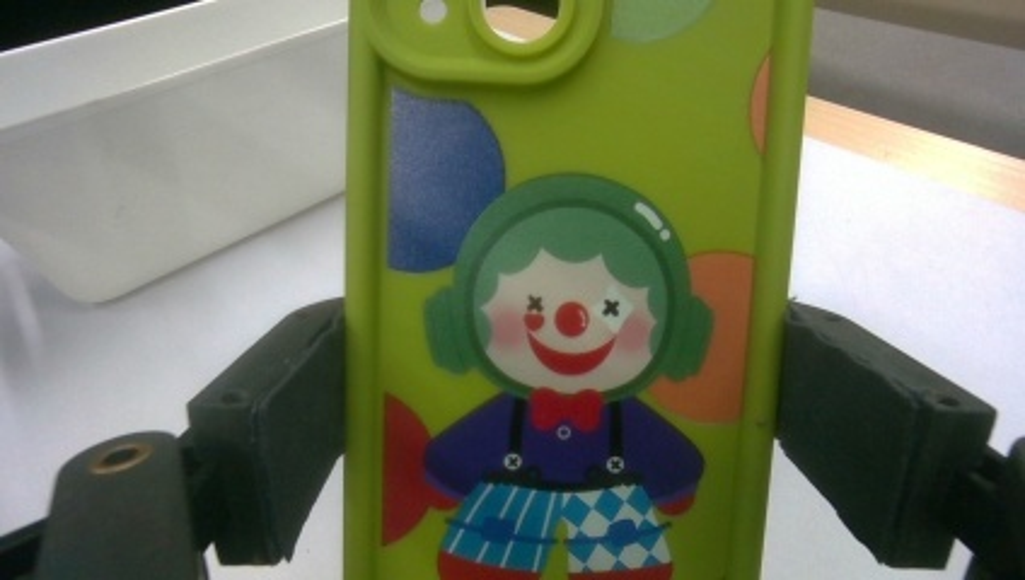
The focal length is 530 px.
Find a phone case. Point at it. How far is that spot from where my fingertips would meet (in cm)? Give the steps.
Where the fingertips would meet: at (553, 320), depth ≈ 11.2 cm
Phone case: at (574, 155), depth ≈ 7.8 cm
Forward = object depth - fingertip depth = 7.8 - 11.2 = -3.4 cm
Right of the fingertips ≈ 0.0 cm
Down from the fingertips ≈ -2.7 cm
Distance = sqrt(forward^2 + right^2 + down^2) = sqrt((-3.4)^2 + 0.0^2 + (-2.7)^2) = 4.3 cm
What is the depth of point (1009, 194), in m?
0.310
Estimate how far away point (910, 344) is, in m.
0.218
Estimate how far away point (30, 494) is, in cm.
19.5
